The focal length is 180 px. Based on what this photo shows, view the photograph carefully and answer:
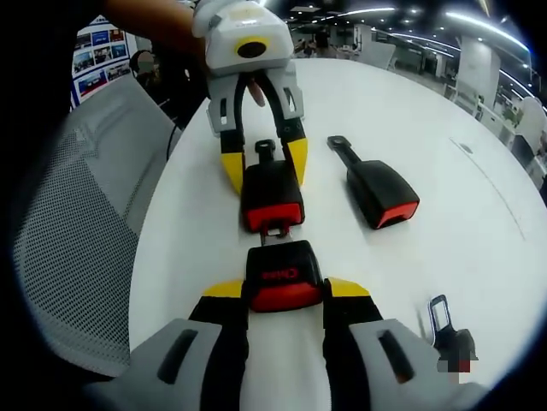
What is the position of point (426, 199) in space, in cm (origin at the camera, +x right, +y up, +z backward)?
(18.0, 0.5, -16.6)

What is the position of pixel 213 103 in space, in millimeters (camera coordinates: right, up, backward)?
(-68, 103, -157)

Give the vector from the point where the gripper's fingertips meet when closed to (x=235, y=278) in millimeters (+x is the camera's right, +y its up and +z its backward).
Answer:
(-42, -3, -17)

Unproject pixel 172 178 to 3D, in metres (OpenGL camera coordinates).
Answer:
(-0.173, 0.040, -0.253)

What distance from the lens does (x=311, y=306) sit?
0.120m

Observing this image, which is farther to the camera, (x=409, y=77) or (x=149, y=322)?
(x=409, y=77)

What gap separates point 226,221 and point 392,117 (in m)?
0.392

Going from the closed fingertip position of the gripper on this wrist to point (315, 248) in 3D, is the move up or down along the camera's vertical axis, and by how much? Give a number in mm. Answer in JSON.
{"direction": "up", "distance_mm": 22}

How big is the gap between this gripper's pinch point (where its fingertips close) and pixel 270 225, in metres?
0.055

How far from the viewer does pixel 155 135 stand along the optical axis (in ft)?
0.930

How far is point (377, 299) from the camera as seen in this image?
0.114 meters

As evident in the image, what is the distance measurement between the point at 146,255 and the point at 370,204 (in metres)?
0.248

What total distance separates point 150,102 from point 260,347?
16.96 inches

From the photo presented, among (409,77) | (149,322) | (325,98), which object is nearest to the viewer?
(149,322)

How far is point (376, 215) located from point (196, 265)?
0.567 feet

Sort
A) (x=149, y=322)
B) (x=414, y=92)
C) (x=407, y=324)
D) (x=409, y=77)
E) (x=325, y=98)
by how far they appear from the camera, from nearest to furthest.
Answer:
(x=407, y=324) < (x=149, y=322) < (x=325, y=98) < (x=414, y=92) < (x=409, y=77)

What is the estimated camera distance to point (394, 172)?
162 mm

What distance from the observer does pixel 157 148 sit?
0.289 m

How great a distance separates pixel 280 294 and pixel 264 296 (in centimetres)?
1.1

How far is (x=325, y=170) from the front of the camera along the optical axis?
0.216 m

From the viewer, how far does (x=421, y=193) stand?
0.172 m

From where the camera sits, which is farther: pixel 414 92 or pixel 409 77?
pixel 409 77

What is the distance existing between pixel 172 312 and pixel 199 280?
45 mm

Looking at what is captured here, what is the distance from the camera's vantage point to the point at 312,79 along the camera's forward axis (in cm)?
57.1

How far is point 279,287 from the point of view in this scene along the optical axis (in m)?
0.112

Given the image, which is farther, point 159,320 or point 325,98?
point 325,98

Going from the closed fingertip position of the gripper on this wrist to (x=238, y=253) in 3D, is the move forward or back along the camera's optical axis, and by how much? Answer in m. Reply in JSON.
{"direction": "forward", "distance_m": 0.034}
